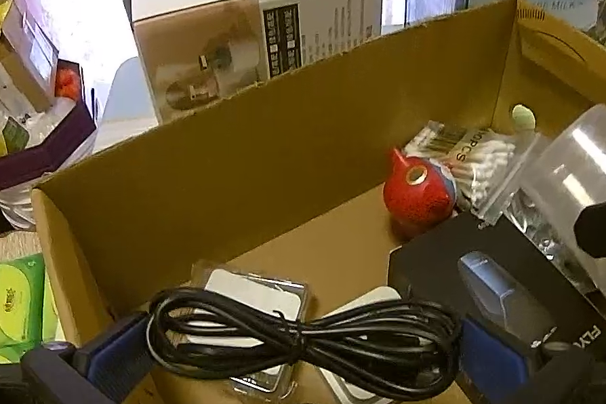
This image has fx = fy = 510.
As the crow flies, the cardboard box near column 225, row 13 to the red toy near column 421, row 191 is 0.169m.
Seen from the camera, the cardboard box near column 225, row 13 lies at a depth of 0.314m.
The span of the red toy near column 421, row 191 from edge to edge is 0.043m.
